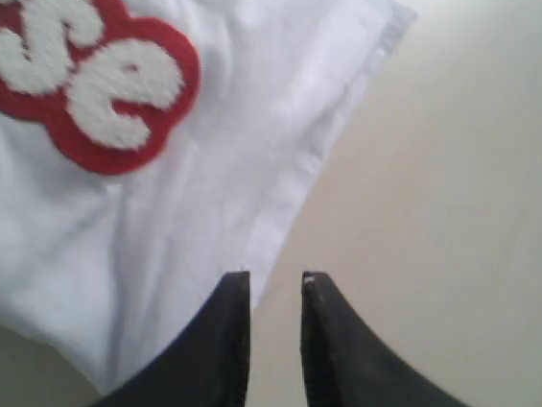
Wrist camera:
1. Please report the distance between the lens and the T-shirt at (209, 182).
9.2 in
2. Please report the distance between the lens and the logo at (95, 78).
8.2 in
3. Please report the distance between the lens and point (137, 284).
9.0 in
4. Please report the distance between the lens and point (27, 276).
8.0 in
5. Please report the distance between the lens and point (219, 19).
9.3 in
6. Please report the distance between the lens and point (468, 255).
11.9 in
